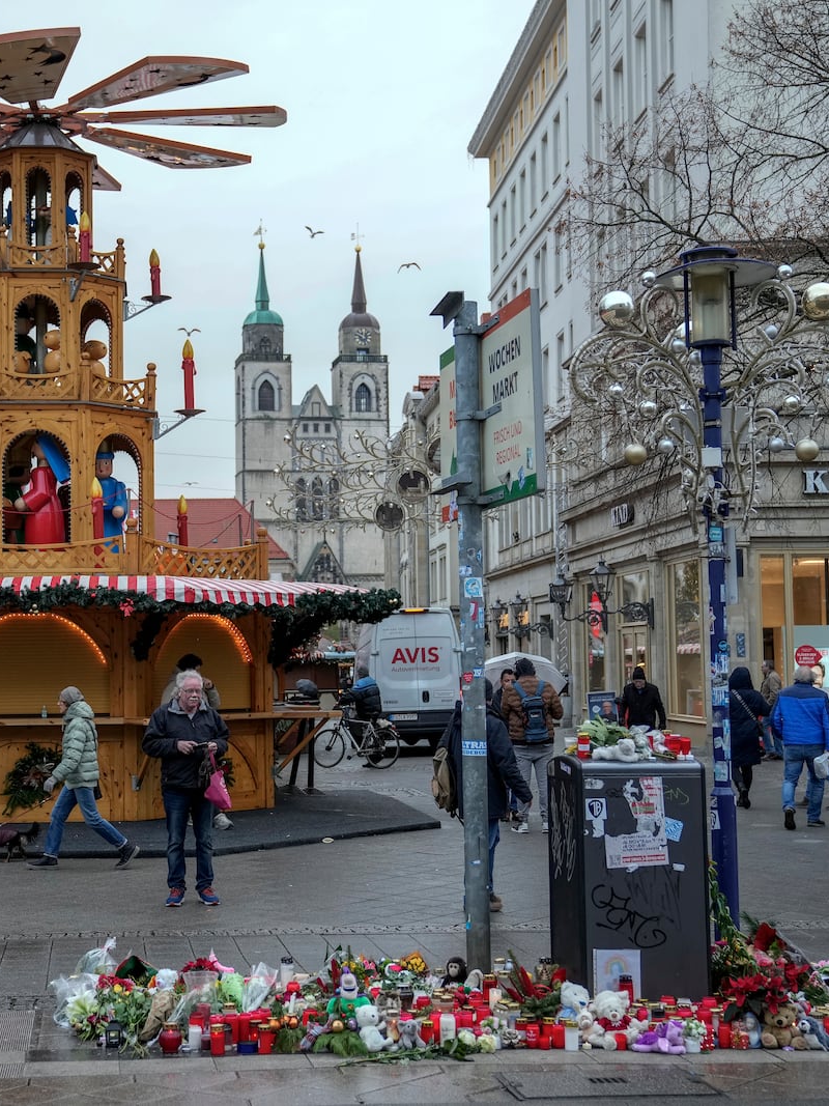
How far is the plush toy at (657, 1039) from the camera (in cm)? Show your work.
Edges: (629, 1046), (686, 1051)
Actual span ≈ 27.1 cm
Span in pixels = √((686 - 629)² + (1051 - 1046)²) = 57 px
Focal length ≈ 1540 px
Distance = focal length · actual span / span in pixels = 1540 · 27.1 / 57 = 732.2 cm
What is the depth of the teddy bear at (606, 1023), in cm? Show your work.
Edges: (606, 990), (606, 1048)
Actual span ≈ 28.2 cm
Span in pixels = 1048 - 990 = 58 px
Distance = focal length · actual span / span in pixels = 1540 · 28.2 / 58 = 748.8 cm
